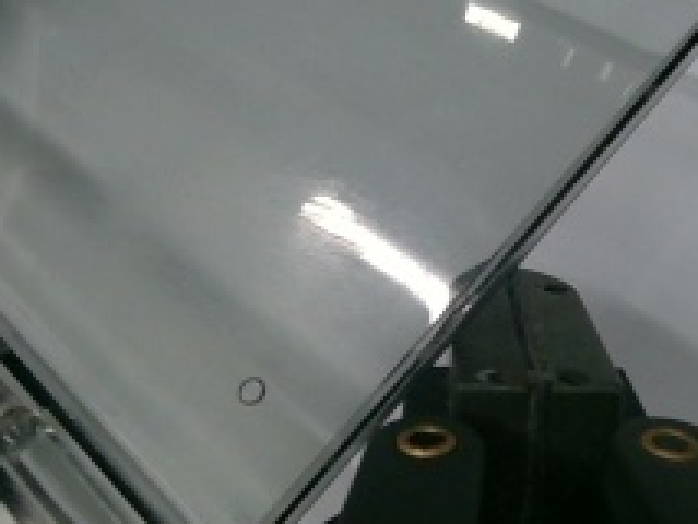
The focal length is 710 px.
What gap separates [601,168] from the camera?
12.6 centimetres

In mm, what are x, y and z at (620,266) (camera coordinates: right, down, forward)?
(46, 1, 116)

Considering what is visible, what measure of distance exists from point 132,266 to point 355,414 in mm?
60

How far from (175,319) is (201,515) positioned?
0.039 meters

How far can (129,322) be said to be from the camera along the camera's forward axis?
0.463 ft

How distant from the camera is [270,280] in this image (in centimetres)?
13.6

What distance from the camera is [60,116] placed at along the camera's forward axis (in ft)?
0.574

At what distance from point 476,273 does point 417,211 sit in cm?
2.3

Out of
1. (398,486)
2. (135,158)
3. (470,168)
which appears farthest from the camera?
(135,158)

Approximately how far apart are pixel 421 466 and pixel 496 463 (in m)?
0.014

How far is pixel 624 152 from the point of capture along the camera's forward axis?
0.126 m

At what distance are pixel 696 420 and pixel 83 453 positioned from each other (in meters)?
0.093

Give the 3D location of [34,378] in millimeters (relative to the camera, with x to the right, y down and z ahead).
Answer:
(-53, 20, 127)

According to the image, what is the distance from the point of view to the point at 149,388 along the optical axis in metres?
0.133

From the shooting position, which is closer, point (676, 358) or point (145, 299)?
point (676, 358)

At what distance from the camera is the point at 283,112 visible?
6.12 inches

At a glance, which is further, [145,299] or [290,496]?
[145,299]

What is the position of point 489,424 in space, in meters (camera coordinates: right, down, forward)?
(0.015, 0.017, 0.072)

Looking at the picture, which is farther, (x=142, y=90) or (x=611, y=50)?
(x=142, y=90)

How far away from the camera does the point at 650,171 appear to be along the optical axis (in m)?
0.123

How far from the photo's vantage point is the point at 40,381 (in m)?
0.126

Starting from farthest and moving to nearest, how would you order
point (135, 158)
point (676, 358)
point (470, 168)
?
point (135, 158), point (470, 168), point (676, 358)

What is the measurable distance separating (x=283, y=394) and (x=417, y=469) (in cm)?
6.5
